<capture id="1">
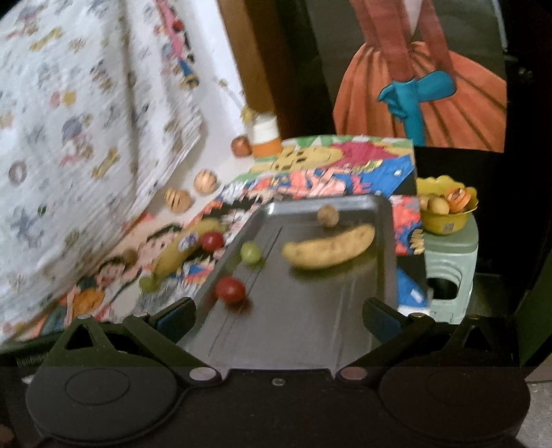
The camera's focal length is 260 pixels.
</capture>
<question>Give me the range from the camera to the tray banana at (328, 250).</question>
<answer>The tray banana at (328, 250) sits about 26.0 cm away.</answer>
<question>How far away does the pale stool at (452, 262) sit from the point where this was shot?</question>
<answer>Approximately 60.0 cm.</answer>
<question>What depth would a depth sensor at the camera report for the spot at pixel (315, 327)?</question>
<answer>Depth: 21.9 cm.</answer>
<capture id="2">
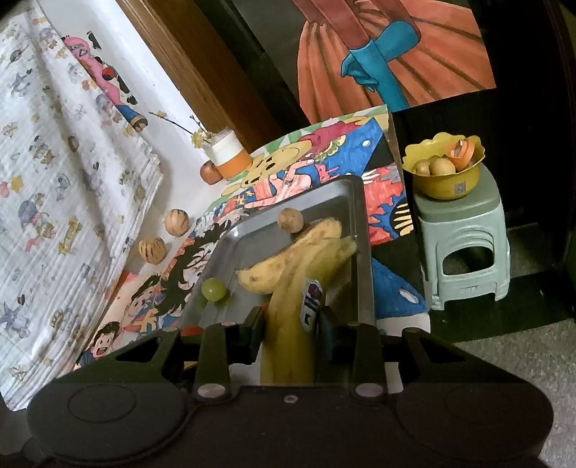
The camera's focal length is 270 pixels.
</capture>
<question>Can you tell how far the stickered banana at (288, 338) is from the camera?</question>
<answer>Roughly 12.1 cm from the viewpoint.</answer>
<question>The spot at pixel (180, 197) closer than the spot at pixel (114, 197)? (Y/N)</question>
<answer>N.</answer>
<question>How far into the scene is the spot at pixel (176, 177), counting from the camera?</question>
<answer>About 61.1 cm from the camera.</answer>
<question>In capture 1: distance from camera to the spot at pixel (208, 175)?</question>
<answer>Its depth is about 51.2 cm.</answer>
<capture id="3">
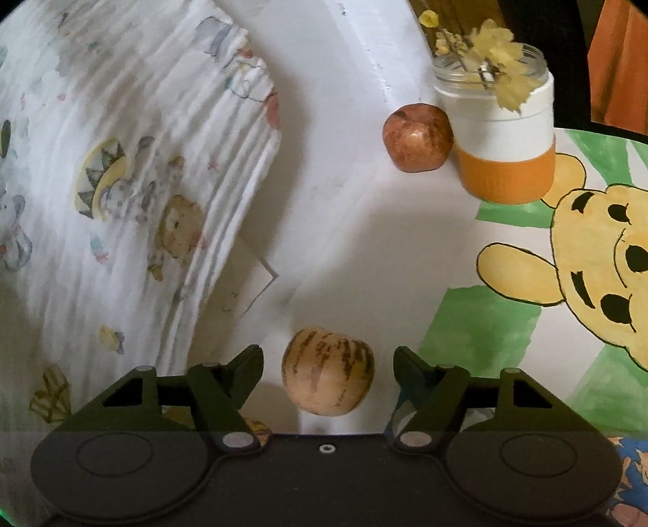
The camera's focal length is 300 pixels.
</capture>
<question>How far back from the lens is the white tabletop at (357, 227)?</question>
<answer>Maybe 24.9 cm.</answer>
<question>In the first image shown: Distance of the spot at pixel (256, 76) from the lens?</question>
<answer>58.6 cm.</answer>
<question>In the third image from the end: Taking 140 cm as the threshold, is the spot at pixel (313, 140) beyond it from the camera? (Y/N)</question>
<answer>N.</answer>
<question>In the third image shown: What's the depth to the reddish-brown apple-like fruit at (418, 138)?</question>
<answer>Approximately 21.9 cm.</answer>
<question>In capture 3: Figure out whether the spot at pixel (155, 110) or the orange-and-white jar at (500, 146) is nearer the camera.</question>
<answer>The spot at pixel (155, 110) is nearer the lens.</answer>
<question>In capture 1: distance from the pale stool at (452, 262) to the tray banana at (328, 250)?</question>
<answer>Close to 55.5 cm.</answer>
